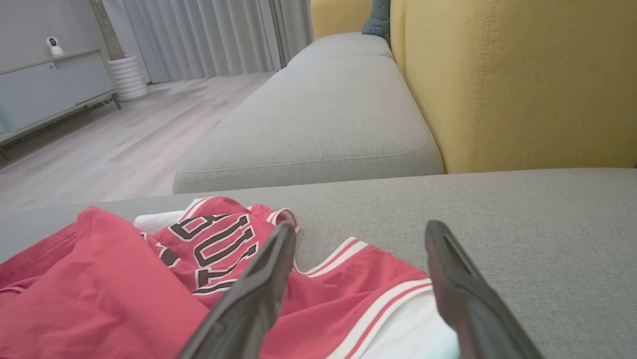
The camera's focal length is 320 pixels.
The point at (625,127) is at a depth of 17.7 in.
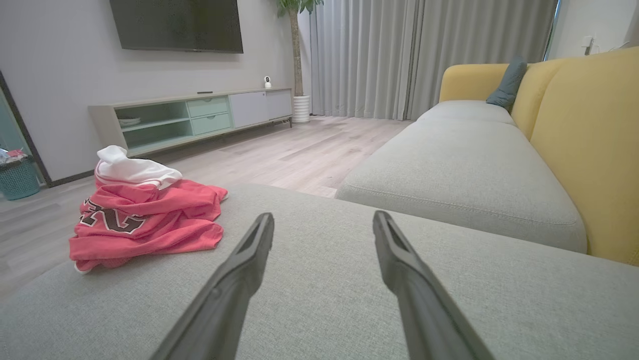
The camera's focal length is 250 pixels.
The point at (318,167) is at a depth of 70.3 in.
